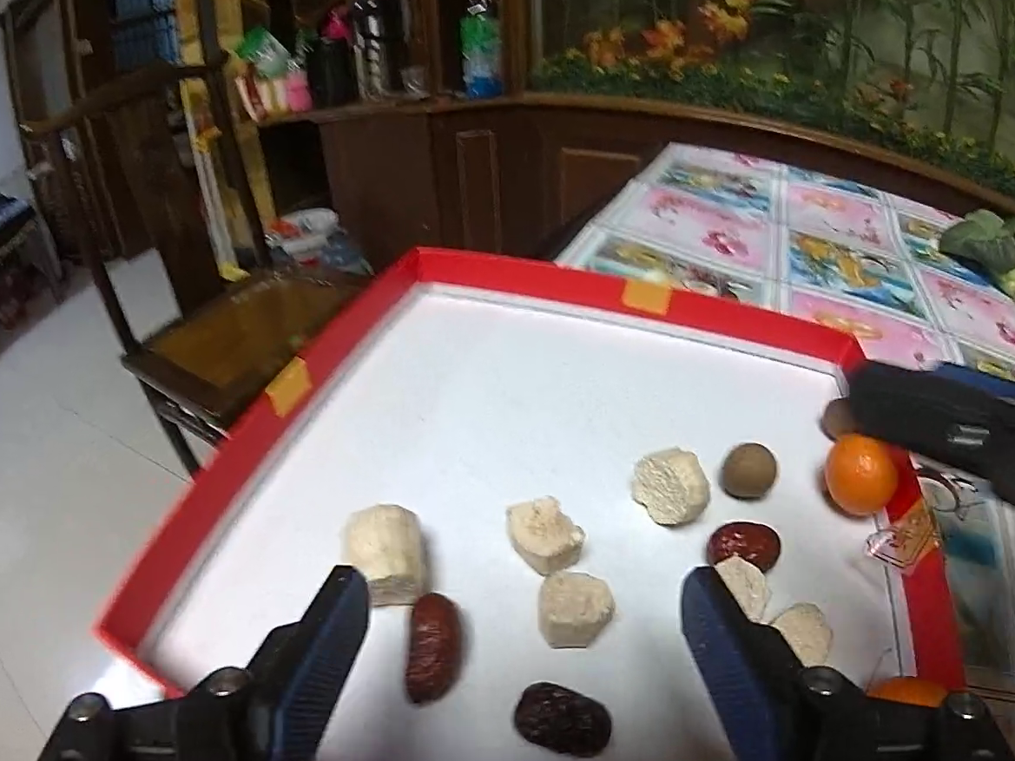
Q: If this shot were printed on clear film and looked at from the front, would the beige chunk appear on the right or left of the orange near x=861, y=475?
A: Left
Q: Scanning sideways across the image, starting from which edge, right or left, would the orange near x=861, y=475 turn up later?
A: Left
